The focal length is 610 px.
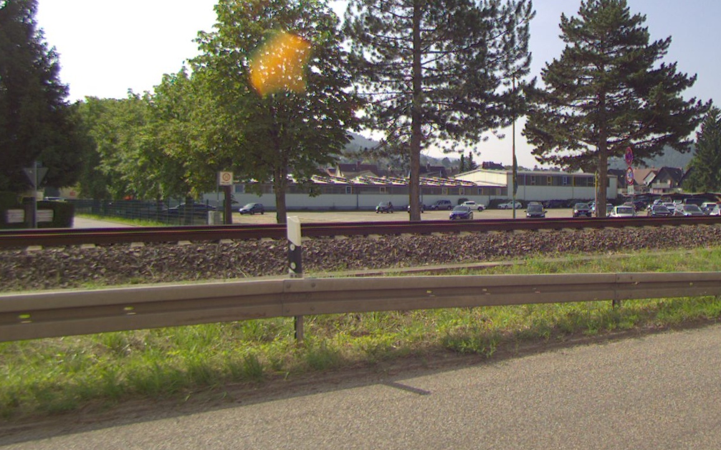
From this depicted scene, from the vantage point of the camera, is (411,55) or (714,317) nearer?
(714,317)

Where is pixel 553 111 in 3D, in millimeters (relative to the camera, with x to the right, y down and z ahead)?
(10787, -6101, 32998)

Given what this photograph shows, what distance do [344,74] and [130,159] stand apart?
78.6ft

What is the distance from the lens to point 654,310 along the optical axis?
22.6 ft

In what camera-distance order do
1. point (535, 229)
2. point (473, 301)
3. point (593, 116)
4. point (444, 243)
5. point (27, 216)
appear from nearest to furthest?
point (473, 301) < point (444, 243) < point (535, 229) < point (27, 216) < point (593, 116)

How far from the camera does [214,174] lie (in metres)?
34.3

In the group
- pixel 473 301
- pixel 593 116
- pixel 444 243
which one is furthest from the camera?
pixel 593 116

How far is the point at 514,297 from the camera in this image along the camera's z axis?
20.9ft

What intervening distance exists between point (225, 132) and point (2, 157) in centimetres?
1007

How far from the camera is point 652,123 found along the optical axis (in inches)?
1190

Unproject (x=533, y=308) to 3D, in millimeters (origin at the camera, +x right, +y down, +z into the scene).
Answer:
(2135, 993, 7455)

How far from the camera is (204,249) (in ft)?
29.9

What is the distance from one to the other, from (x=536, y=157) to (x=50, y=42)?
86.2ft

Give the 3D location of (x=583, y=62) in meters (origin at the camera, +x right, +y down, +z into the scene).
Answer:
(12.53, -8.76, 32.91)

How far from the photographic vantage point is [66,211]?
28.0 m

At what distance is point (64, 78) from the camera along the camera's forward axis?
27.7 m

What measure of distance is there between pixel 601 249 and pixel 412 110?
47.2 ft

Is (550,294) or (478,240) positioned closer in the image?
(550,294)

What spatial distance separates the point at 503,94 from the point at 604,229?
49.3 feet

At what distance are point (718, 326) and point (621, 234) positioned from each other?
5.70m

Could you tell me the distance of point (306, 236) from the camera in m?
10.7

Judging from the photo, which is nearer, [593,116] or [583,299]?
[583,299]

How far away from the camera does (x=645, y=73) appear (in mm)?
29450
